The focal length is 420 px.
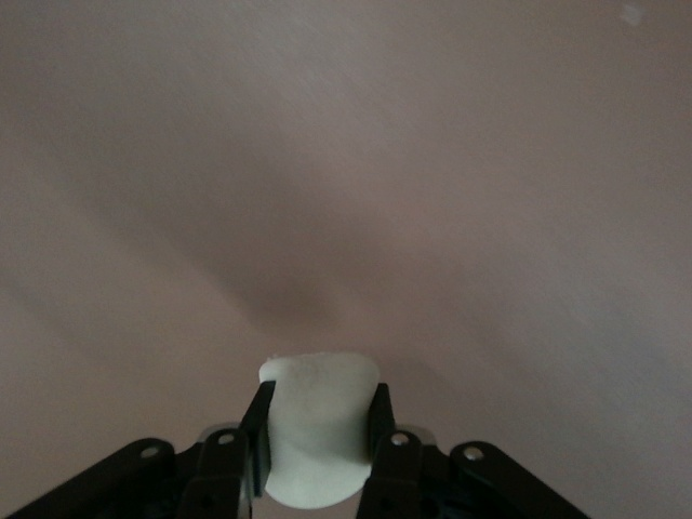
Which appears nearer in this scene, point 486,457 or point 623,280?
point 486,457

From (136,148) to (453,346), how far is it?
0.208 m

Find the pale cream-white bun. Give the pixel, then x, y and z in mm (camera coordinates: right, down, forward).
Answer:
(320, 443), at (-9, 57, 133)

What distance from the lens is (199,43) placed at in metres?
0.215

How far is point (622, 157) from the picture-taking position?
20.1cm

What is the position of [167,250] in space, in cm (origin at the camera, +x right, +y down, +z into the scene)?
(-10.6, -0.8, 24.3)

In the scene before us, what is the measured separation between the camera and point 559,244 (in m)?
0.214

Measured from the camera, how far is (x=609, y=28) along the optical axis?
0.190 metres

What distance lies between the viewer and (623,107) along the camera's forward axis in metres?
0.196

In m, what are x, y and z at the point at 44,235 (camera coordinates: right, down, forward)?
(-0.185, -0.018, 0.252)

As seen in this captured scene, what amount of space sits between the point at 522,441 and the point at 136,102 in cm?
28.8

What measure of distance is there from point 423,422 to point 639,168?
0.176 m

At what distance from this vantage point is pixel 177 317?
25.2 centimetres

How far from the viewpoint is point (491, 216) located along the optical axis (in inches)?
8.47

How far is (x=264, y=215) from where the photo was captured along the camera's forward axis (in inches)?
9.09

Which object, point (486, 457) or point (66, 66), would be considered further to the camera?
point (66, 66)

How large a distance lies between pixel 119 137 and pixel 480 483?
0.792 feet

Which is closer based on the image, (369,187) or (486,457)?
(486,457)
